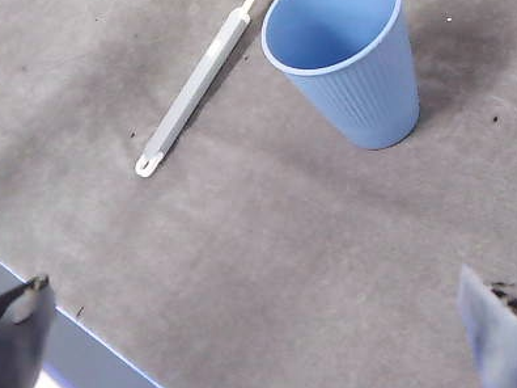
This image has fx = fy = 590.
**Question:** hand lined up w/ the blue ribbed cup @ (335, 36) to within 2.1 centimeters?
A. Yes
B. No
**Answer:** B

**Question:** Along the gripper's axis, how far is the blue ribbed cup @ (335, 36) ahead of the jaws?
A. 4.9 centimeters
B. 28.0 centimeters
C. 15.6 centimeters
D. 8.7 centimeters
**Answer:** B

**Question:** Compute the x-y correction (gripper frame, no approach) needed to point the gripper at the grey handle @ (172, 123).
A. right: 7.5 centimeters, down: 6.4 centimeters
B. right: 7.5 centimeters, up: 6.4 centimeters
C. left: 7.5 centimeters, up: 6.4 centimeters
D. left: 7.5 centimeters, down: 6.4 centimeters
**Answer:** D

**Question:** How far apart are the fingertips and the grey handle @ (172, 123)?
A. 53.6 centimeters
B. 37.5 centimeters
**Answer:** B

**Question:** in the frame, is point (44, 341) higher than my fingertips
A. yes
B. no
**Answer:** B

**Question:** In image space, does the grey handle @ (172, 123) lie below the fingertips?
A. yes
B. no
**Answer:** B

